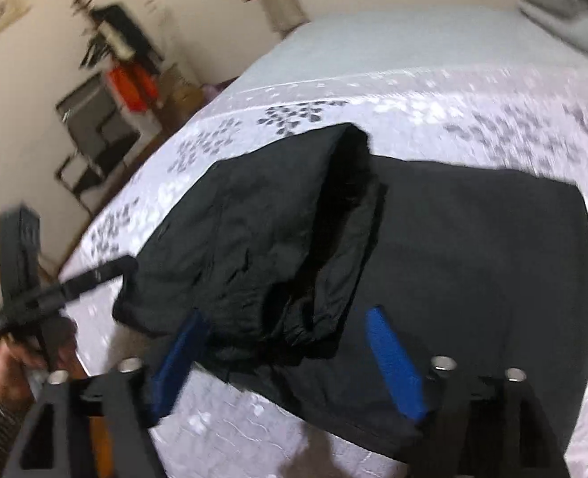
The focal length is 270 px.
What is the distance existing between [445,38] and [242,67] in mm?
2134

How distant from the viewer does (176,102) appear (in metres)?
2.008

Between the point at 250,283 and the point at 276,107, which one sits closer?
the point at 250,283

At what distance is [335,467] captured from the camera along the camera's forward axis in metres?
0.143

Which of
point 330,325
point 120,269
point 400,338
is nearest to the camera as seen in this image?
point 400,338

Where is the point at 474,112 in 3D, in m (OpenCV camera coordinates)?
(0.271, -0.185, 0.308)

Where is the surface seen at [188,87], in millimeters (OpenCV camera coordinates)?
(-957, -1379, 2071)

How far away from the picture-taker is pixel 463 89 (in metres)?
0.359

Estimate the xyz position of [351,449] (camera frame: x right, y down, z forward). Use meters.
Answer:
(0.042, 0.150, 0.148)

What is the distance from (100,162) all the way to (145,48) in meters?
0.905

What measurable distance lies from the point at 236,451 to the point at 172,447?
0.072 meters

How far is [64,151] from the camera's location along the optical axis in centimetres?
139.3

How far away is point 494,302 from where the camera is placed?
0.103 metres

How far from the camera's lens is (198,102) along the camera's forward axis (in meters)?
2.192

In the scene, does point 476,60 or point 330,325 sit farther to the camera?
point 476,60

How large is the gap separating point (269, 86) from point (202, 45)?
82.36 inches

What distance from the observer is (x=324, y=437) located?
0.530 ft

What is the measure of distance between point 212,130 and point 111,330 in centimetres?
49.6

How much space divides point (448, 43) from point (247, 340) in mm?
816

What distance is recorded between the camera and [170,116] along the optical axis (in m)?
2.002

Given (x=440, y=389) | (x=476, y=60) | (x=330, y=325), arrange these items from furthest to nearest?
(x=476, y=60) > (x=330, y=325) > (x=440, y=389)

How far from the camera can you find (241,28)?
1.783m

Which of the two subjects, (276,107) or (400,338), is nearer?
(400,338)
